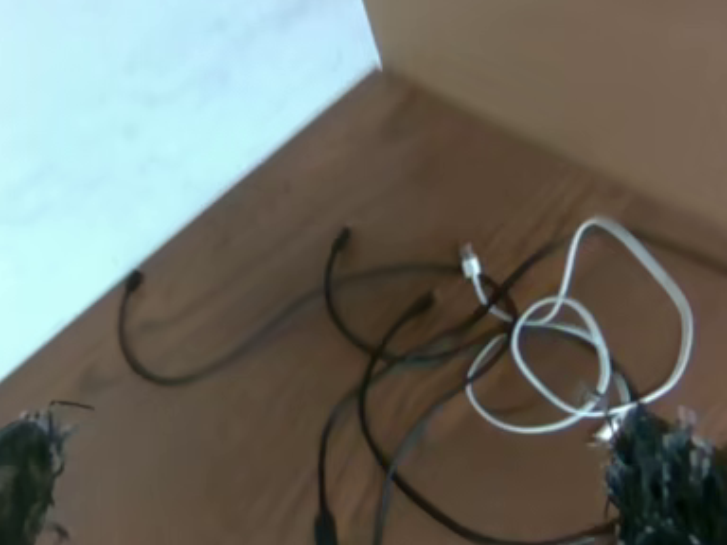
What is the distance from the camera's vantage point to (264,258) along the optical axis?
59.7 cm

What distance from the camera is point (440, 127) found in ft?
2.085

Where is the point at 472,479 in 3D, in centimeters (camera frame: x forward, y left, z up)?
(44.0, -7.5, -14.5)

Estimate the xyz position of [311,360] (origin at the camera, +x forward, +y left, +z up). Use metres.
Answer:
(0.522, 0.045, -0.075)

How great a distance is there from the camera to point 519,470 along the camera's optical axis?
17.16 inches

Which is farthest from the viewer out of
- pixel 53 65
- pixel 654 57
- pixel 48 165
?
pixel 48 165

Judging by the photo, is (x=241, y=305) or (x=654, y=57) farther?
(x=241, y=305)

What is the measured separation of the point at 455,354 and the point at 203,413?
0.217 meters

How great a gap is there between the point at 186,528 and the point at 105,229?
0.281 m

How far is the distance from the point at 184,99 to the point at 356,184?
18.6cm

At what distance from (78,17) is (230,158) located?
20.7 cm

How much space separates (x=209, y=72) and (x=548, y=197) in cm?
33.0

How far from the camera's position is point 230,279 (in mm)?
593

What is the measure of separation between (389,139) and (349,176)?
61 millimetres

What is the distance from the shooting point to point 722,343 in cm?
44.9

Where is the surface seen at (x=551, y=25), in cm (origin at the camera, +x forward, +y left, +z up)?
(46.9, -14.1, 18.6)

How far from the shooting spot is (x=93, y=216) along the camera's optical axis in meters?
0.552

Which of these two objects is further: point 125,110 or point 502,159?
point 502,159

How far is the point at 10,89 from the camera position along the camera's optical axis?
17.66 inches

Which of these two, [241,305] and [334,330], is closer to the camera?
[334,330]

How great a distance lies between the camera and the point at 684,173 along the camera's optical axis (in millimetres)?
481

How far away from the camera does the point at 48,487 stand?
0.087m

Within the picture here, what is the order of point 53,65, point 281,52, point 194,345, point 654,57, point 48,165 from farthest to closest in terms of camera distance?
point 281,52, point 194,345, point 48,165, point 53,65, point 654,57
